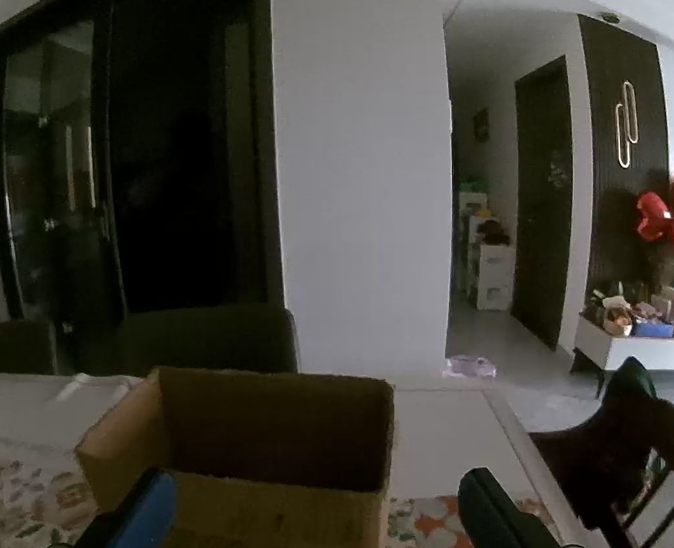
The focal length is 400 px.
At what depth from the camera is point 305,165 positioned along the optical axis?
1.337 metres

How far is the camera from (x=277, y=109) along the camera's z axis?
51.02 inches

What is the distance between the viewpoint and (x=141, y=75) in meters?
1.403

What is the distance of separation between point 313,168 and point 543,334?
2.287 metres

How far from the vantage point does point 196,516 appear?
220 millimetres

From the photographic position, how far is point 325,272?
1.415 metres

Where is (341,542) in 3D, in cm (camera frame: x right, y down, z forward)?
(0.4, 16.3, 20.7)

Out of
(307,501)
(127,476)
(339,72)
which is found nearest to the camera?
(307,501)

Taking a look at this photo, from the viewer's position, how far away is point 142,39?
1.366 meters

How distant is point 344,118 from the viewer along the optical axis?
1303mm

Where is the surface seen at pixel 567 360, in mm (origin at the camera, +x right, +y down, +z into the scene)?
(1547, 499, 2329)

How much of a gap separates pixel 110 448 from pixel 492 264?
3.440m

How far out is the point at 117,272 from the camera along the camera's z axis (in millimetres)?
1538

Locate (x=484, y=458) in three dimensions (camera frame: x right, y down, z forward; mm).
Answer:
(188, 219, 437)

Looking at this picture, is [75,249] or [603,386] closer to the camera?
[75,249]

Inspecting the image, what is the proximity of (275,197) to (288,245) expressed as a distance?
174 mm

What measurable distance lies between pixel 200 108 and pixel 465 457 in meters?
1.529

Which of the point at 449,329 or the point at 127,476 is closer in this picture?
the point at 127,476

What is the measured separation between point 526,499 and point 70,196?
1.889 metres

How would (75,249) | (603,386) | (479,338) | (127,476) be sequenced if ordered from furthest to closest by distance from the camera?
1. (479,338)
2. (603,386)
3. (75,249)
4. (127,476)

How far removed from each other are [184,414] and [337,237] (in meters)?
1.068

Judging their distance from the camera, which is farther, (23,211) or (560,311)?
(560,311)

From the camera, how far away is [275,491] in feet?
0.670
